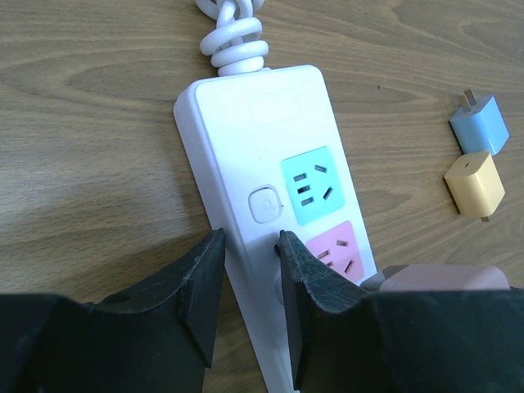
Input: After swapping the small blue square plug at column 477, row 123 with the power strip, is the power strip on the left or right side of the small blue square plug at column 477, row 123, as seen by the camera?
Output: Right
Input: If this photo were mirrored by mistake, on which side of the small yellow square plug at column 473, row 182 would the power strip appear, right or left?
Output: Right
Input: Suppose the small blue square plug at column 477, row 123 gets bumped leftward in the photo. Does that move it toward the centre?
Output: Yes
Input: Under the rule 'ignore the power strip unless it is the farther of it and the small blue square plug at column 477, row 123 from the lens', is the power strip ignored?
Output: Yes
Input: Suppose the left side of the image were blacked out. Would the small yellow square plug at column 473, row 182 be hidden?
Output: No
